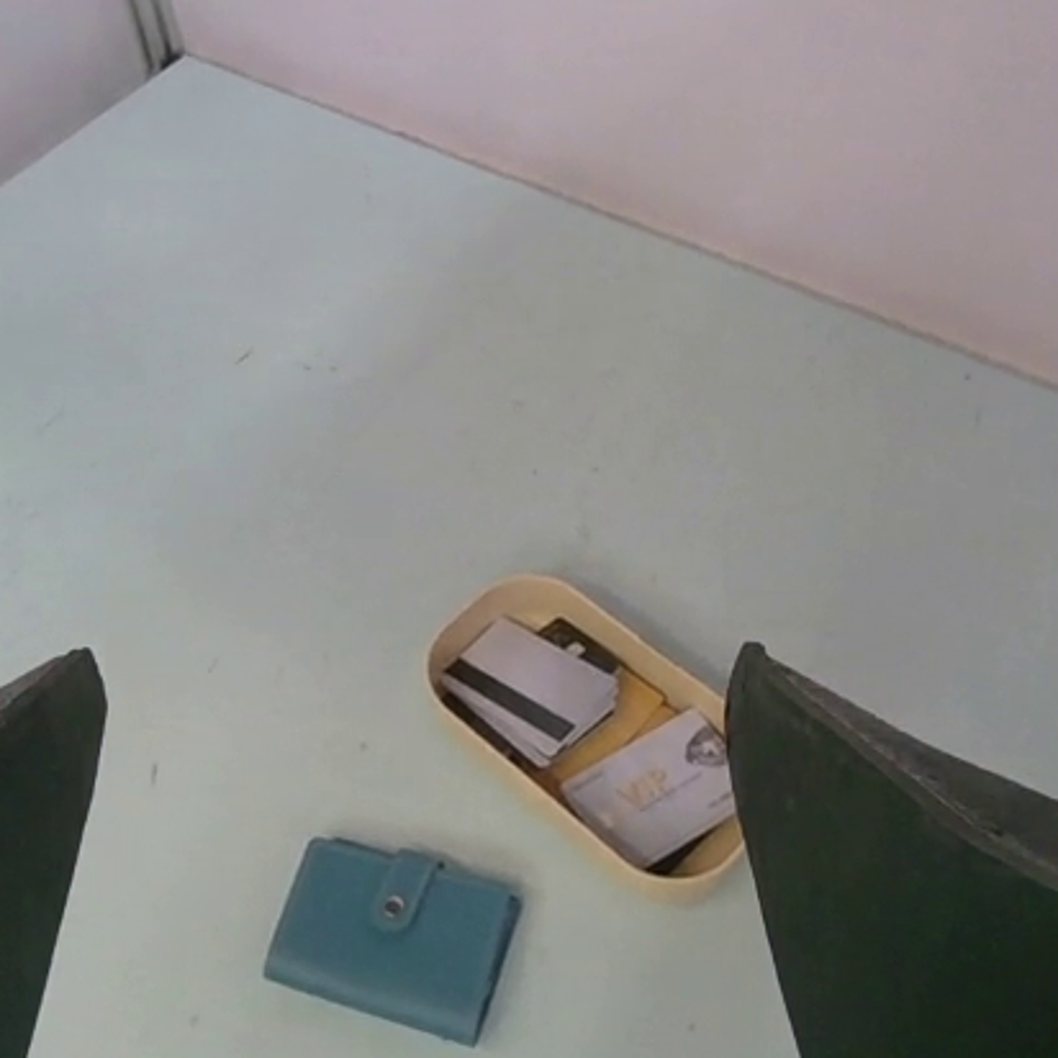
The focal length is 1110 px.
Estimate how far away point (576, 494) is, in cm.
69.0
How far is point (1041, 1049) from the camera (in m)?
0.07
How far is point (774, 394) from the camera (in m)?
0.72
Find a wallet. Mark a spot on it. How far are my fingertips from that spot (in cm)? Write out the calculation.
Where the fingertips would meet: at (410, 675), depth: about 14.9 cm
Wallet: at (394, 938), depth: about 52.2 cm
Forward = object depth - fingertip depth = 52.2 - 14.9 = 37.3 cm
Right of the fingertips: about -1.2 cm
Down from the fingertips: about 16.6 cm
Straight-line distance = sqrt(forward^2 + right^2 + down^2) = sqrt(37.3^2 + (-1.2)^2 + 16.6^2) = 40.8 cm
